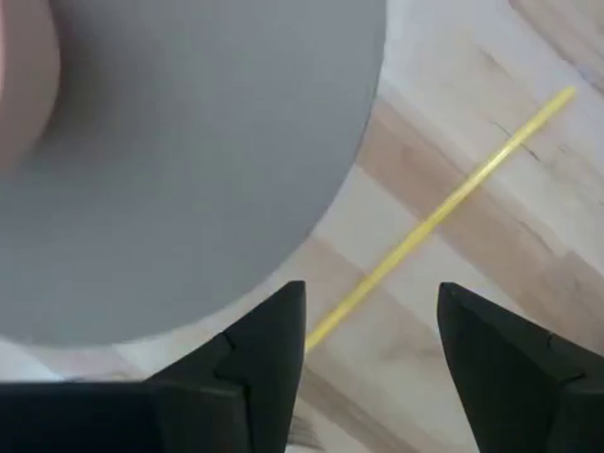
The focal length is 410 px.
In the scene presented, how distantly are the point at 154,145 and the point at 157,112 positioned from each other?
0.058 feet

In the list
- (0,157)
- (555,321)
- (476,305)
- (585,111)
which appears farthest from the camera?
(555,321)

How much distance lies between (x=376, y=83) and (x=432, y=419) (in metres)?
0.196

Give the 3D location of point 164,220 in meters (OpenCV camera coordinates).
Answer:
(-0.077, -0.003, 0.237)

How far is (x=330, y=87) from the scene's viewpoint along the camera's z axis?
0.213 m

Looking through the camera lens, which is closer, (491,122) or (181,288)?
(491,122)

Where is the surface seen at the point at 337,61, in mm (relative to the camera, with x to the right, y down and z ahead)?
(19, -85, 210)

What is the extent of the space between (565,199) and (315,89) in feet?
0.476

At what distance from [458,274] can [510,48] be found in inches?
4.74

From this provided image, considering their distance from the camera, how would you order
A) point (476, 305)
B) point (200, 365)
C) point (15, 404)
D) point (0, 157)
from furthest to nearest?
point (0, 157)
point (476, 305)
point (200, 365)
point (15, 404)

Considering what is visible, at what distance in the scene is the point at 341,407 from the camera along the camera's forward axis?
9.62 inches

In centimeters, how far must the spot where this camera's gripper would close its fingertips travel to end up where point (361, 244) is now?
11.9

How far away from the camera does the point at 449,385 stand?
233mm

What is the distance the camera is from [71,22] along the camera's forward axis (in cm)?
22.4

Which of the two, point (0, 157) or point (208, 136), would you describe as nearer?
point (0, 157)

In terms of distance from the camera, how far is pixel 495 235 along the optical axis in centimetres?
21.4

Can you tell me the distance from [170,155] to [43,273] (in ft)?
0.352

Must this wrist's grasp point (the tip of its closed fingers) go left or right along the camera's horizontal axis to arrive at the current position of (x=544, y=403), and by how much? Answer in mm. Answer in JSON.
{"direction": "right", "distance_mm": 18}

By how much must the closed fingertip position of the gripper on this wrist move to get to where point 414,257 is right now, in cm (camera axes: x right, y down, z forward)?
(4.3, -0.2, 11.5)

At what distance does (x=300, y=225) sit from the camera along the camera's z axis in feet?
0.746

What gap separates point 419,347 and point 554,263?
88mm

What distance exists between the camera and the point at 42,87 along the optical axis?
0.176 meters

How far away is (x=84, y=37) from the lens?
225mm

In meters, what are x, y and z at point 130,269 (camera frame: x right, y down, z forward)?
(-0.099, 0.025, 0.245)

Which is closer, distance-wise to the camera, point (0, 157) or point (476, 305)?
point (476, 305)

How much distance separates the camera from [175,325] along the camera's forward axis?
248mm

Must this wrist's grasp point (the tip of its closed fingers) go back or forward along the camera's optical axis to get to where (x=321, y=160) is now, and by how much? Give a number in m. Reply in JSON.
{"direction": "forward", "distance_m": 0.112}
